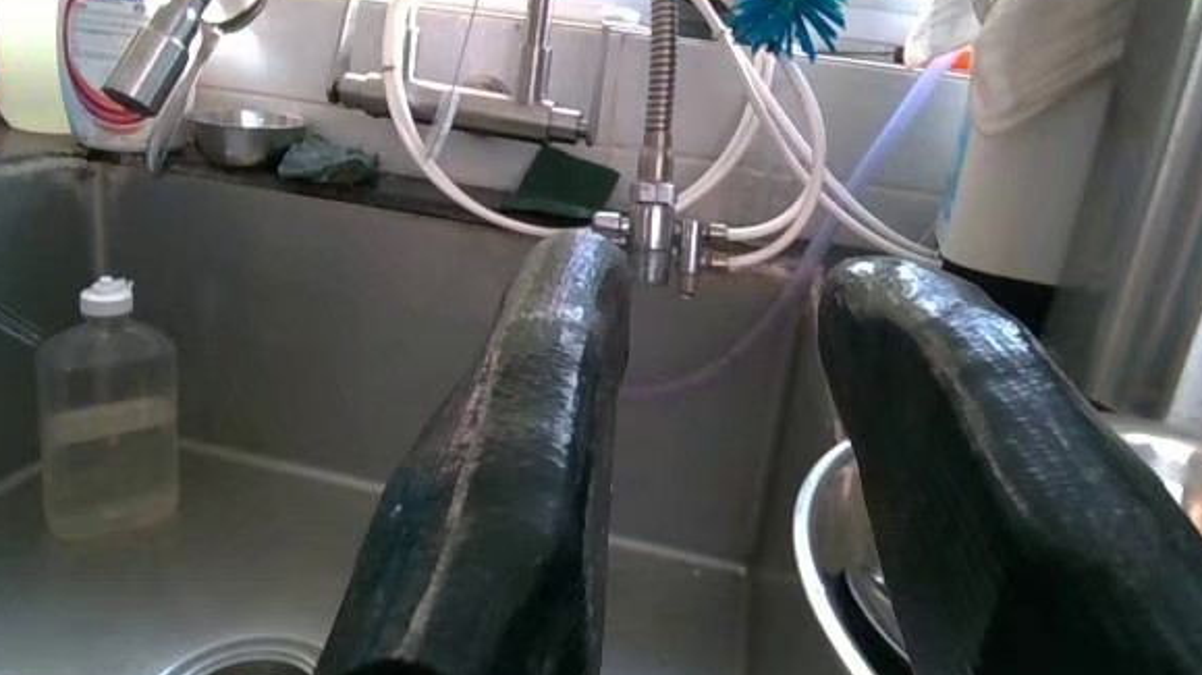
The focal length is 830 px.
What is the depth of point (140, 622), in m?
0.487
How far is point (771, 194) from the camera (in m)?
0.561
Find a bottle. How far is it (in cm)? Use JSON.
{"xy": [104, 370], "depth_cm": 52.4}
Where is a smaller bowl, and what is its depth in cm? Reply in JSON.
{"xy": [237, 138], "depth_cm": 58.9}
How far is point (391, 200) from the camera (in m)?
0.574
